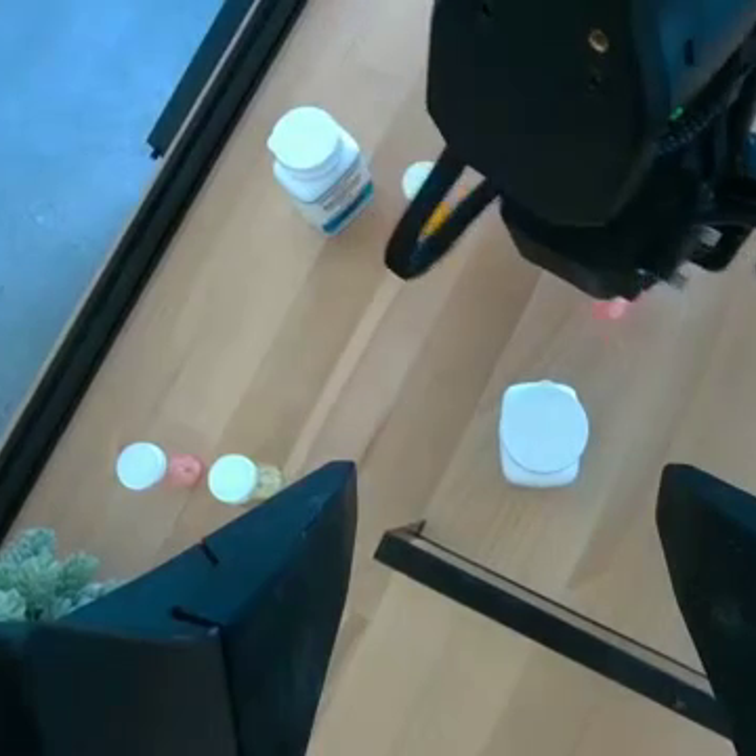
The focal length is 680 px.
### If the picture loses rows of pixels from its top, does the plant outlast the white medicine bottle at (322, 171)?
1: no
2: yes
2

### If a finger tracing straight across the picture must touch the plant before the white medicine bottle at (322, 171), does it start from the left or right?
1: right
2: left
2

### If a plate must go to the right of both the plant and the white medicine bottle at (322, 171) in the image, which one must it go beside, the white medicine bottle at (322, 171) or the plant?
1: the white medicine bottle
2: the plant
1

